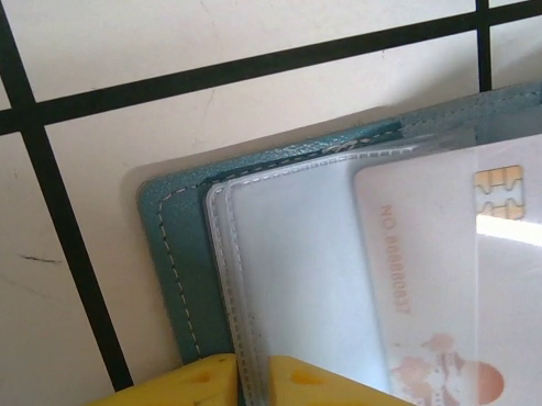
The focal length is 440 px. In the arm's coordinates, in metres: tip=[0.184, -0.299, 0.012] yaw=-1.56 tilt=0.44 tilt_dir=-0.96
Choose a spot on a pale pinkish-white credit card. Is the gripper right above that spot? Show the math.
Pale pinkish-white credit card: at (446, 280)
Spot straight below the gripper: (250, 373)
Gap right in the image ≈ 0.044 m
Gap up in the image ≈ 0.019 m
Image right, in the arm's axes = (cos(yaw), sin(yaw)) = (cos(-1.56), sin(-1.56)) = (0.011, -1.000)
Image up, in the arm's axes = (-sin(yaw), cos(yaw)) = (1.000, 0.011)
Move = gap right × image right + gap up × image up = 0.044 × (0.011, -1.000) + 0.019 × (1.000, 0.011) = (0.019, -0.044) m
Goal = tip + move = (0.184, -0.299) + (0.019, -0.044) = (0.203, -0.343) m
Length of the move = √(0.019² + (-0.044)²) = 0.048 m
Lined up (within 0.02 m)? 0.048 ≥ 0.02, so no
